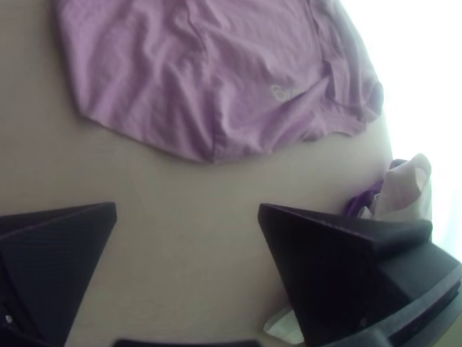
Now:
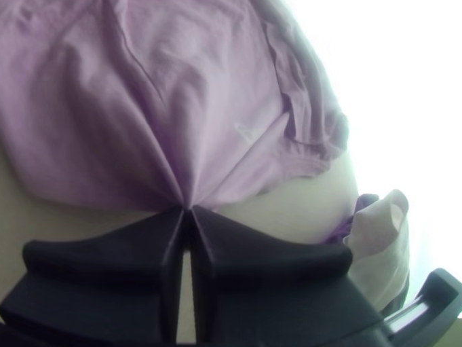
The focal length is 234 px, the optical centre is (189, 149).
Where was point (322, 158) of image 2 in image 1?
[359, 120]
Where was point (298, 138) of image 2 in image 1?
[337, 100]
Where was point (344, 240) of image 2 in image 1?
[376, 197]
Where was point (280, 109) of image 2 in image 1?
[320, 74]
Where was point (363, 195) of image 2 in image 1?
[395, 160]
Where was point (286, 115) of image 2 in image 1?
[326, 79]
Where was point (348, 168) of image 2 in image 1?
[383, 130]
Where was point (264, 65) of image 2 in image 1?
[306, 35]
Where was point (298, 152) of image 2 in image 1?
[338, 111]
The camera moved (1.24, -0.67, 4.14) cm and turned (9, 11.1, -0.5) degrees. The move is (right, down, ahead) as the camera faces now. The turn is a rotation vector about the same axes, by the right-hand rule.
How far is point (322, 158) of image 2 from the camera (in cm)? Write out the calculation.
In image 1: (359, 120)
Lens distortion: too large to triangulate
Estimated depth ≈ 24.7 cm
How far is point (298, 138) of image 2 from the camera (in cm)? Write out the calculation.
In image 1: (337, 100)
Lens distortion: too large to triangulate
Estimated depth ≈ 22.2 cm
